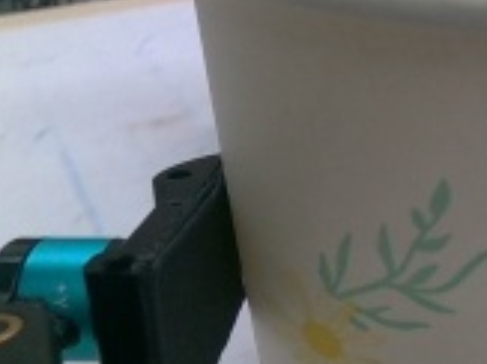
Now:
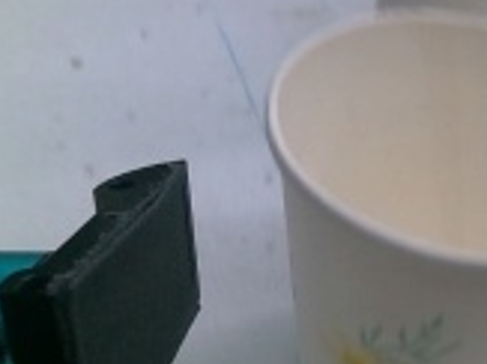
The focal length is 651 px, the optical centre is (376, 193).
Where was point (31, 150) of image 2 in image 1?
out of view
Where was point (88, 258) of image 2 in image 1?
on the gripper
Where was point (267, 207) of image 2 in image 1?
out of view
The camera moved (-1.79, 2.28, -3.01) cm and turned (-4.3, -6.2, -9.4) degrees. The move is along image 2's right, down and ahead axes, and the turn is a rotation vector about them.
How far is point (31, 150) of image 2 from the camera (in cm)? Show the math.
Same point in image 1: out of view, so can't triangulate
Depth by eye ≈ 21.7 cm
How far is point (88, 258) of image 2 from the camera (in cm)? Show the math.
Same point in image 1: it moves with the camera, so can't triangulate
Depth by eye ≈ 7.1 cm
